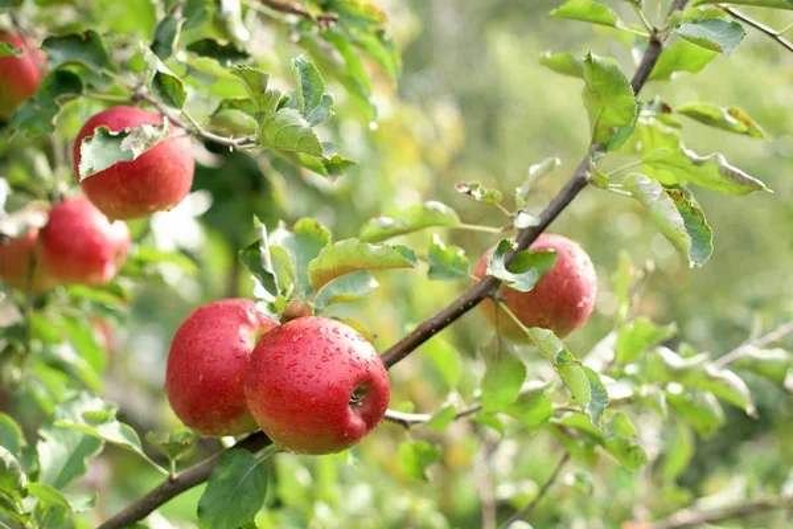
The camera sees the green leaf at <701, 171> at a depth of 703 millimetres.
Of the point at <317, 288> and the point at <670, 373>, the more remote from the camera is the point at <670, 373>.
The segment joining the red apple at <316, 385> and the apple cluster at <276, 378> has a length of 20 millimetres.
From the lens, the red apple at <316, 385> is about 655 millimetres away.
The 3D distance between the point at <373, 390> and the green leaf at <701, 171> comes to 213 millimetres.
The segment joining the point at <42, 265> and the point at <670, 373> has a length of 445 millimetres.
The camera sees the apple cluster at <276, 378> at a depth of 655 millimetres.
